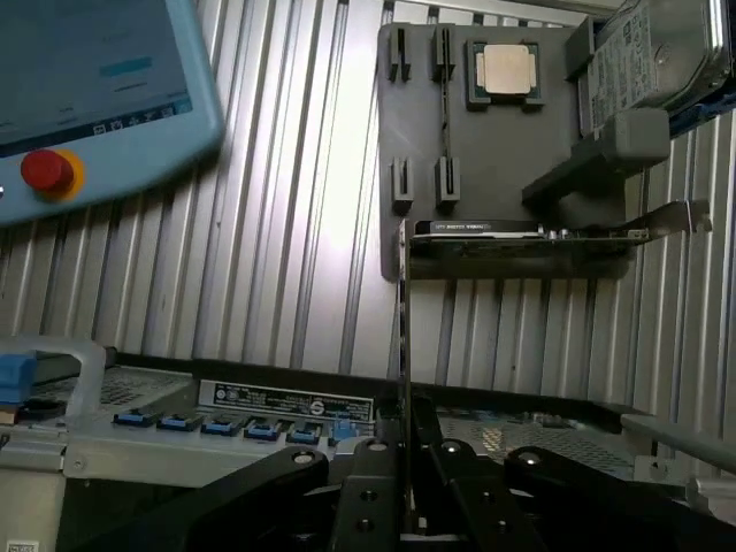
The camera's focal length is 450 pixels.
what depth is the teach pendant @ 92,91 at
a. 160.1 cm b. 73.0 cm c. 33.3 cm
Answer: c.
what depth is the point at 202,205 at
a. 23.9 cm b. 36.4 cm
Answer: b.
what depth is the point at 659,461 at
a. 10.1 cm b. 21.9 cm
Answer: b.
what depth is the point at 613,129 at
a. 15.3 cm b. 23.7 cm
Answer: b.
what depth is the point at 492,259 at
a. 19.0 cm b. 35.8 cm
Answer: b.
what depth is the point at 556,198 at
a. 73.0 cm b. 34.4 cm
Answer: b.
